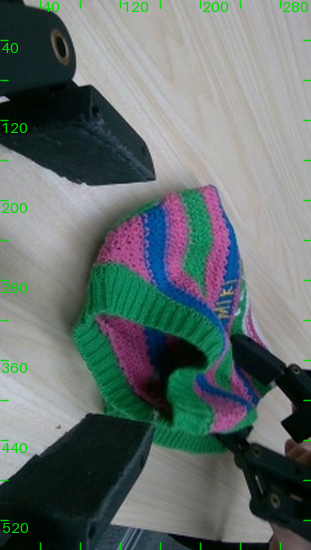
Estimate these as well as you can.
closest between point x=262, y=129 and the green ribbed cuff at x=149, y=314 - The green ribbed cuff at x=149, y=314
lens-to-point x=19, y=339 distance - 152 mm
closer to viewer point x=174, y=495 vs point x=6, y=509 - Point x=6, y=509
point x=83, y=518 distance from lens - 64 mm
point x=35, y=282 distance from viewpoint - 152 mm
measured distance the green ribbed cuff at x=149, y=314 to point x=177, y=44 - 156 mm
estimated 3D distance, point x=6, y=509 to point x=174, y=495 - 223 mm
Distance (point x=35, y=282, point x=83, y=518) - 108 mm
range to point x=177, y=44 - 182 mm
